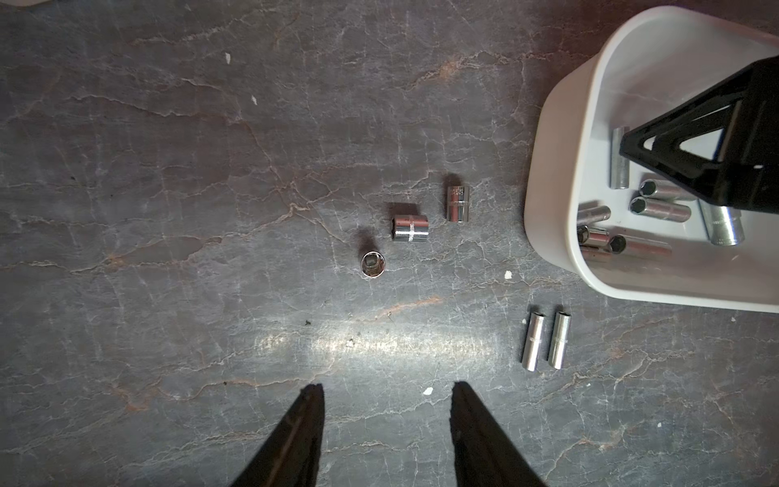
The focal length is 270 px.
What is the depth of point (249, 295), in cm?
20.6
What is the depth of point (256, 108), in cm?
19.2
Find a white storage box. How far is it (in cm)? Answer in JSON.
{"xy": [674, 49], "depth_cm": 18.3}
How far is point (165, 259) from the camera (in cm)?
19.4
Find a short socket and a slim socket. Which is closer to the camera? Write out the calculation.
Short socket: pixel (409, 225), depth ≈ 20.0 cm
Slim socket: pixel (536, 318), depth ≈ 23.7 cm
Depths: 20.0 < 23.7
Closer to the camera: short socket
